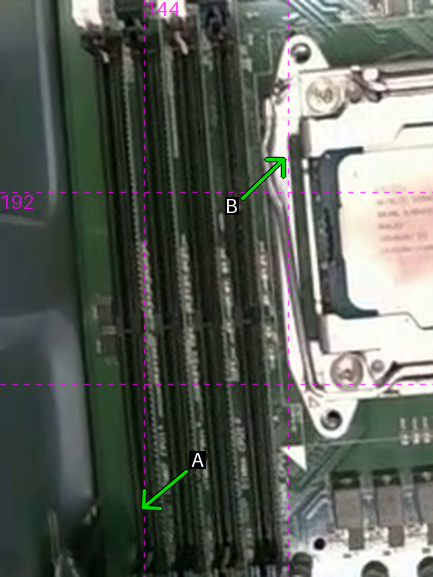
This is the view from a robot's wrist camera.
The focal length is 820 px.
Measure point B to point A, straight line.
98 mm
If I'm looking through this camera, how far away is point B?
210 mm
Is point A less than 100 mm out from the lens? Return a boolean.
false
